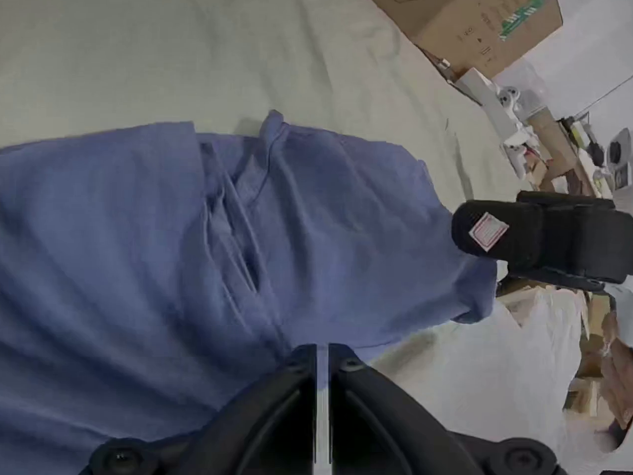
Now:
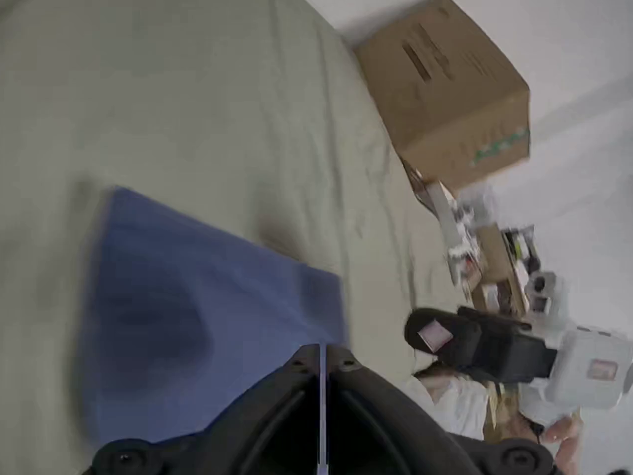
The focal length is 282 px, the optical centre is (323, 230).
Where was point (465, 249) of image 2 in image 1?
[523, 139]
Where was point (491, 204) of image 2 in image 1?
[539, 87]
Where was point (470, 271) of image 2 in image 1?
[534, 163]
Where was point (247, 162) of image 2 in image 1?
[167, 54]
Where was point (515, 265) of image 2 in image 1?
[578, 153]
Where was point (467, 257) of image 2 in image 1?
[527, 147]
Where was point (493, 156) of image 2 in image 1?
[522, 24]
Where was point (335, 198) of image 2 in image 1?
[318, 76]
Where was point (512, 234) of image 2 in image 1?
[568, 122]
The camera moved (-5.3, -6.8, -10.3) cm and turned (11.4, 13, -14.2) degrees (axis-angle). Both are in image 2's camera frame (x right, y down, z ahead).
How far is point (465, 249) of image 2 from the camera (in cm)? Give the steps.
Same point in image 1: (523, 139)
Lens distortion: too large to triangulate
Depth ≈ 108.8 cm
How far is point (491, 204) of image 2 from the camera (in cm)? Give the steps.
Same point in image 1: (539, 87)
Lens distortion: too large to triangulate
Depth ≈ 132.7 cm
